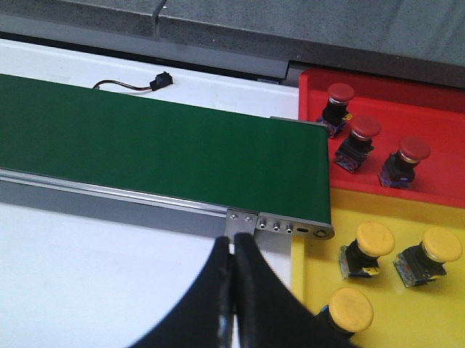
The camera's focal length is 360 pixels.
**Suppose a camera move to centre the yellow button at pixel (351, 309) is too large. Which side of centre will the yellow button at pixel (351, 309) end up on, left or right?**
Left.

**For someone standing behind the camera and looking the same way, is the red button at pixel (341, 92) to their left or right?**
Right.

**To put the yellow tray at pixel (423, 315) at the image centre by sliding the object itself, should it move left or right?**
Left.

